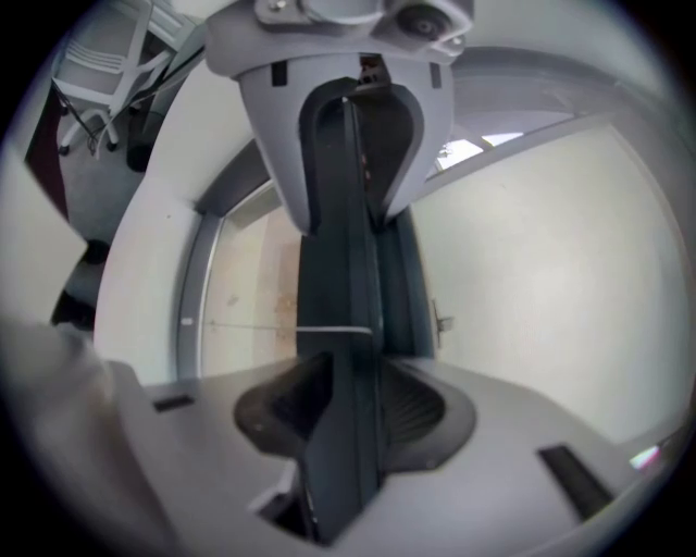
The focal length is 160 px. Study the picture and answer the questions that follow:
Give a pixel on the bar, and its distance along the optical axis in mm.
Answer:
(343,284), 136 mm

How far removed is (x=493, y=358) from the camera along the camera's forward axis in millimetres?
265

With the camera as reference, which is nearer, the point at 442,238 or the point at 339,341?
the point at 339,341

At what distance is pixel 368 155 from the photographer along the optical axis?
11.1 centimetres

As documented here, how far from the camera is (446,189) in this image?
1.374 feet

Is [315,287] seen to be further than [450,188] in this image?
No

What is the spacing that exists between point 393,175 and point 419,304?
3.48 inches

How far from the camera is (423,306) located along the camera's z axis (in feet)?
0.358

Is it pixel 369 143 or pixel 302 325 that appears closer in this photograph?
pixel 369 143

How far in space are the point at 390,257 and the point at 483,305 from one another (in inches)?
13.11

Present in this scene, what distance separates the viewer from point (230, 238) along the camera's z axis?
0.599 meters

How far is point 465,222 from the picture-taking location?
0.368m

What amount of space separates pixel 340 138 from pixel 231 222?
656mm

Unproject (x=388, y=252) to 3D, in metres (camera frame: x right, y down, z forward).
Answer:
(0.030, -0.017, 0.127)

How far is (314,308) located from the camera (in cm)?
14.6

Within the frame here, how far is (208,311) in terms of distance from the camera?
502mm

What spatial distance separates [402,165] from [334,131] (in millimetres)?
213

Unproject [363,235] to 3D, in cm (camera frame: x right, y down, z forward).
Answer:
(1.0, -3.1, 13.0)
